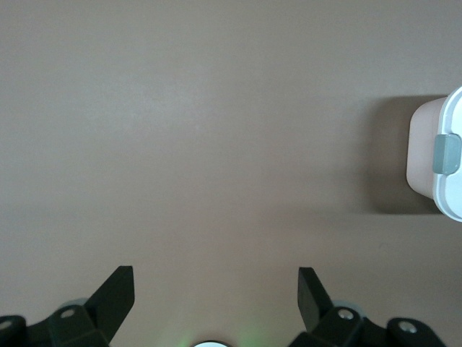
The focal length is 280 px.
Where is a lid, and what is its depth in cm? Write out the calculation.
Position in the image: (448, 141)
Endpoints: (447, 97), (447, 215)
Size in the image = 215 - 97 = 118 px
True size ≈ 19.7 cm
Distance = focal length · true size / size in the image = 280 · 19.7 / 118 = 46.7 cm
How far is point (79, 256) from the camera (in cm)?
66.9
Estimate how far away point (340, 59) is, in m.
0.584
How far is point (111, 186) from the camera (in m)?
0.641
